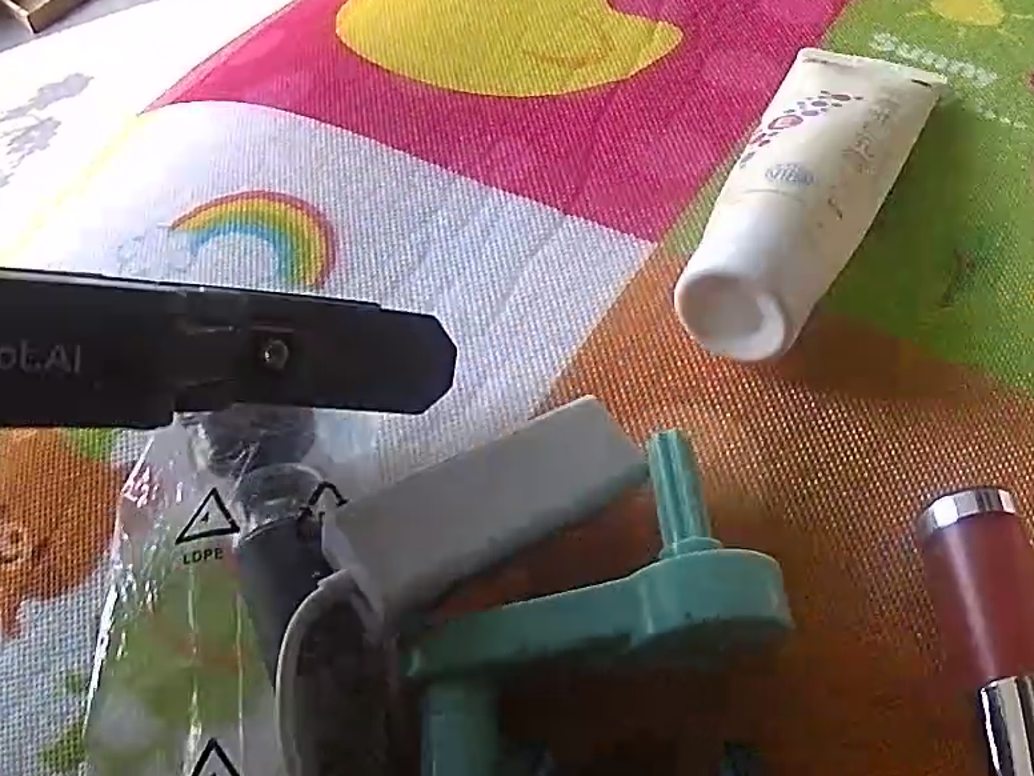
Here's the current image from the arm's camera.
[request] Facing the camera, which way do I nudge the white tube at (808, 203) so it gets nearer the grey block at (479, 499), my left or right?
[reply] Right.
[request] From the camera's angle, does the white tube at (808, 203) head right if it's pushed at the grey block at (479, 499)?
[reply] No.
